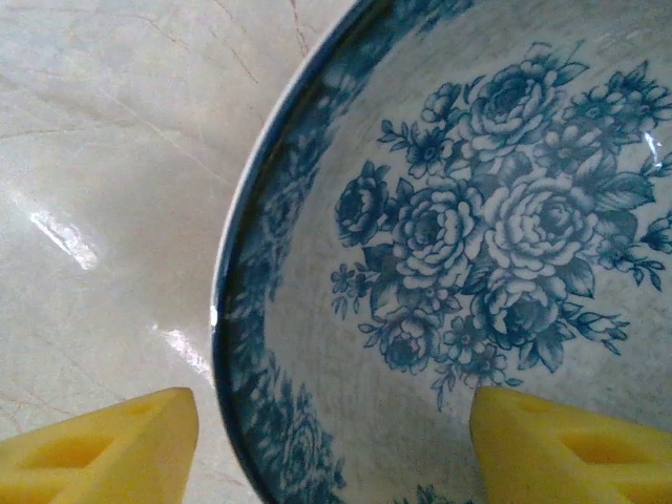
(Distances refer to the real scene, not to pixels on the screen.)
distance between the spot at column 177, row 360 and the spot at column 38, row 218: 4.9 cm
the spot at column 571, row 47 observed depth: 8.2 cm
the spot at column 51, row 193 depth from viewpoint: 9.3 cm
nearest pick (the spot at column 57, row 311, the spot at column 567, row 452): the spot at column 567, row 452
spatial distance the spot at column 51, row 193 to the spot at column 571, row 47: 11.6 cm
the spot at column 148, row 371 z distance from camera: 11.3 cm
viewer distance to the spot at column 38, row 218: 9.4 cm
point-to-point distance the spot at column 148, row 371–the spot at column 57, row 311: 2.8 cm
